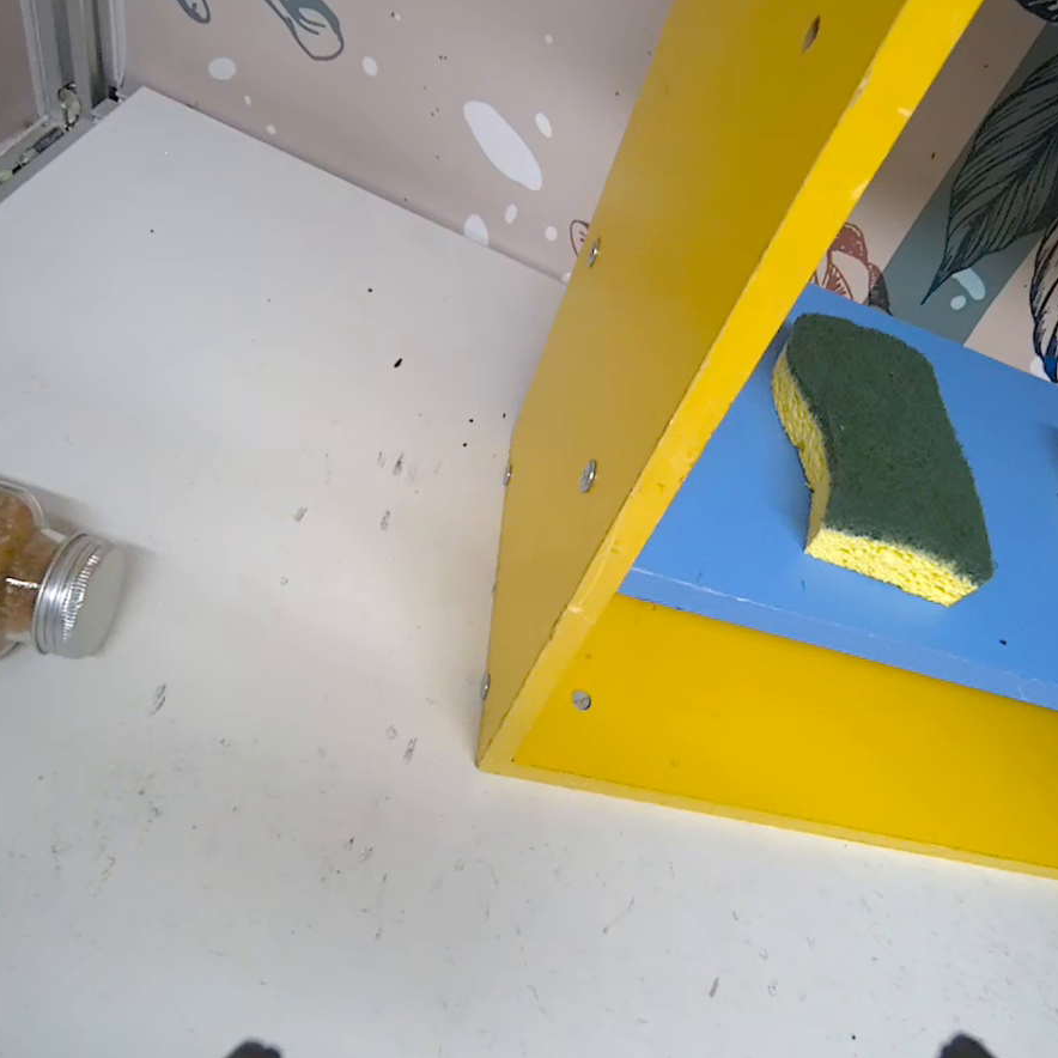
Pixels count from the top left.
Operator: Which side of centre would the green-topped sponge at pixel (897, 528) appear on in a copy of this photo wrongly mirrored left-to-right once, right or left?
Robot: left
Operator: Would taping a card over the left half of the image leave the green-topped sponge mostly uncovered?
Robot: yes
